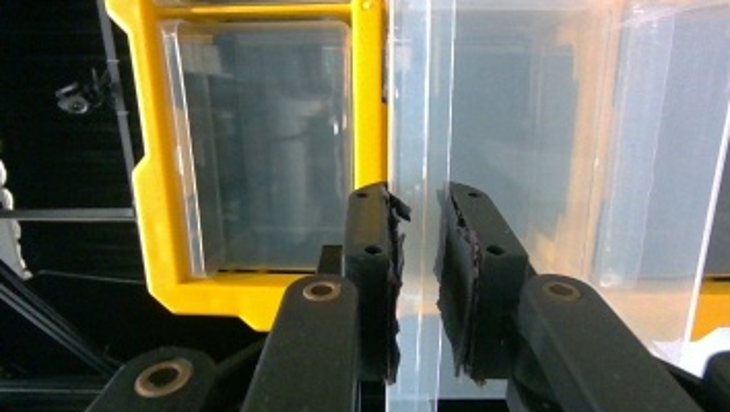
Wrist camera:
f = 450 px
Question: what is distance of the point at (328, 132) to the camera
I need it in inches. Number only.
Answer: 7.9

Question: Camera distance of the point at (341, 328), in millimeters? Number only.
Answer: 64

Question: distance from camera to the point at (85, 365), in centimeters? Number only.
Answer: 131.0

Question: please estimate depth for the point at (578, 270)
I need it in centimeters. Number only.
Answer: 19.4

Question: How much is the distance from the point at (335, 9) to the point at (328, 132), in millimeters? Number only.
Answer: 51

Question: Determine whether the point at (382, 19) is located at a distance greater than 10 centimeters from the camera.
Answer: Yes.

